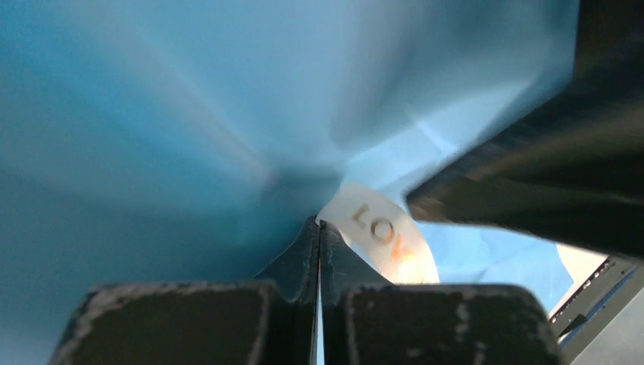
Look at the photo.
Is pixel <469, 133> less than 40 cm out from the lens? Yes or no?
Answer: yes
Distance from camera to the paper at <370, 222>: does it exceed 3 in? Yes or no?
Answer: yes
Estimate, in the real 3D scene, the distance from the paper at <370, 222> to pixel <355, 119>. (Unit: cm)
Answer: 5.3 cm
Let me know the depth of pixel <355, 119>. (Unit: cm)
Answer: 16.2 cm
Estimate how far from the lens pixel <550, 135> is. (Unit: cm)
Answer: 7.4 cm
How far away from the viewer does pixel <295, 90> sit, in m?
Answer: 0.145 m
